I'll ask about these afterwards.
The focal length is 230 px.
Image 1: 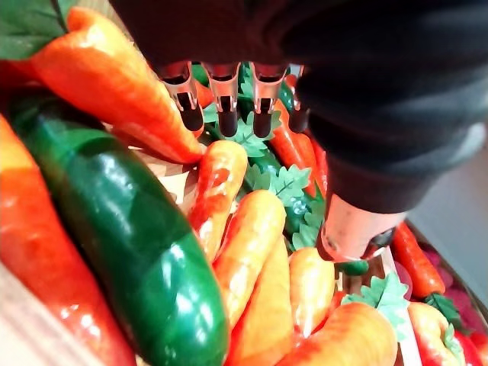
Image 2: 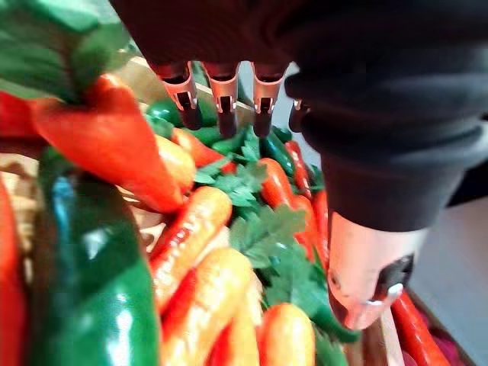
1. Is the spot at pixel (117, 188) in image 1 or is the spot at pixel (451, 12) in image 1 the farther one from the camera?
The spot at pixel (117, 188) in image 1, by depth.
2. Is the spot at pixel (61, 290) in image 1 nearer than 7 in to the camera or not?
yes
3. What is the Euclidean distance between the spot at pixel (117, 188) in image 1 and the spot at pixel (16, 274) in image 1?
They're about 1.7 in apart.
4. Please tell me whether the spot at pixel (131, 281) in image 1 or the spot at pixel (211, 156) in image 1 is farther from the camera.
Looks like the spot at pixel (211, 156) in image 1.
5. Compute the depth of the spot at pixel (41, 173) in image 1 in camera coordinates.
Estimated at 3.9 in.
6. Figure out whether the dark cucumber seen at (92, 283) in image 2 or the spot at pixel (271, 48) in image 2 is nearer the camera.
The spot at pixel (271, 48) in image 2 is closer to the camera.
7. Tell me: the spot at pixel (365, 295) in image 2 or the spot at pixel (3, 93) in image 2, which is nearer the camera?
The spot at pixel (365, 295) in image 2, I think.
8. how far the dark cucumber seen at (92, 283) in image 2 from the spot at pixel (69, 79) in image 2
Just about 3.6 in.
